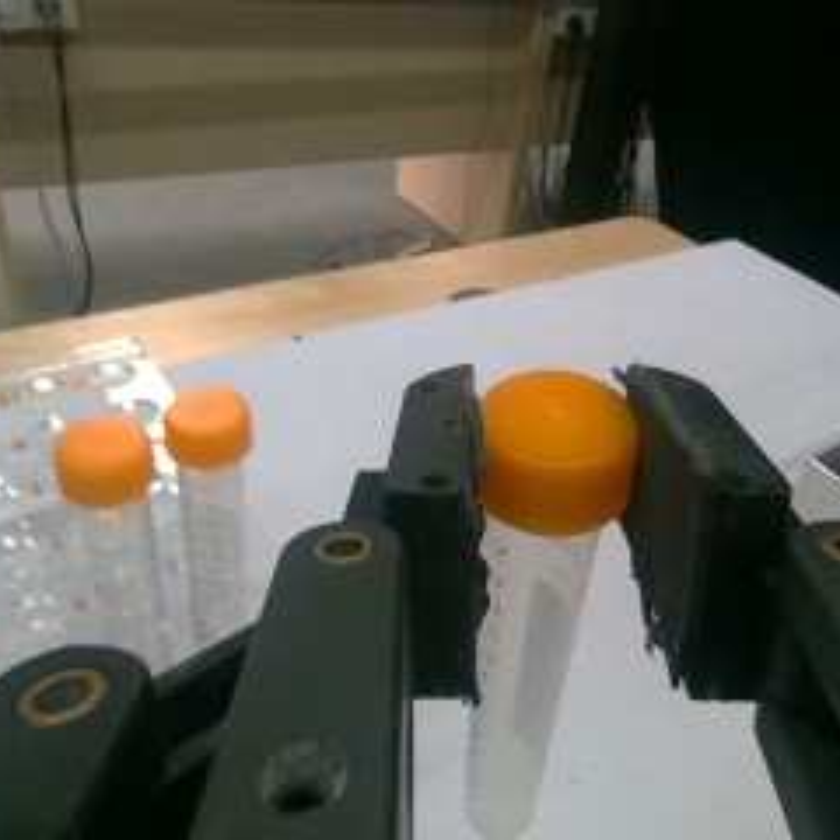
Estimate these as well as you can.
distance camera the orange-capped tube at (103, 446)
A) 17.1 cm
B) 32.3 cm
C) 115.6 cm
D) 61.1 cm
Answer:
A) 17.1 cm
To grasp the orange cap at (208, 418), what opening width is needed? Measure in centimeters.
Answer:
1.9 cm
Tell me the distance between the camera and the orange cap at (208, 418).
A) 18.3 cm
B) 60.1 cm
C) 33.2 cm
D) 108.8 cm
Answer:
A) 18.3 cm
